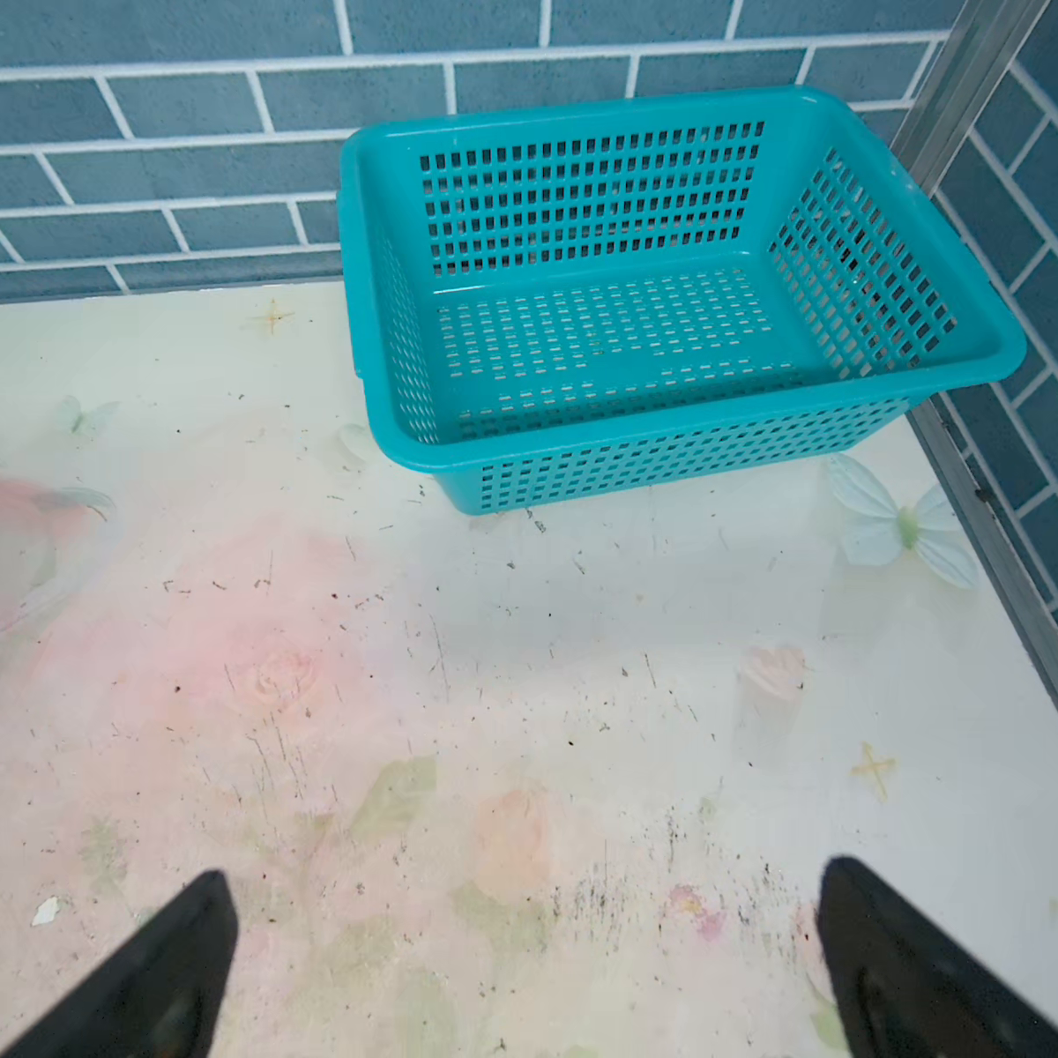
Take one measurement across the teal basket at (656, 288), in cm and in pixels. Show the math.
Real size: about 35.4 cm
Opposite edges: (351, 329), (969, 254)
Size in pixels = sqrt((969 - 351)^2 + (329 - 254)^2) = 623 px
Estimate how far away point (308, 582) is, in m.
0.360
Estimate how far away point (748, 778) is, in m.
0.318
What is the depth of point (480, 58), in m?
0.389
